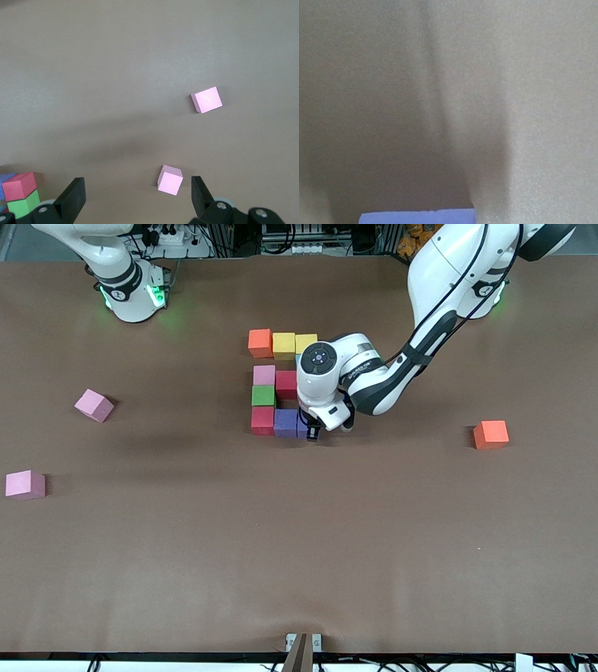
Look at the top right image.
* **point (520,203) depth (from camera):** 0.166m
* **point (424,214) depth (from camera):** 0.161m
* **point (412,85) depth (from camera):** 0.160m
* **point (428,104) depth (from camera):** 0.161m
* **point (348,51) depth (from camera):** 0.158m
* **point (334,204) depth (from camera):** 0.165m
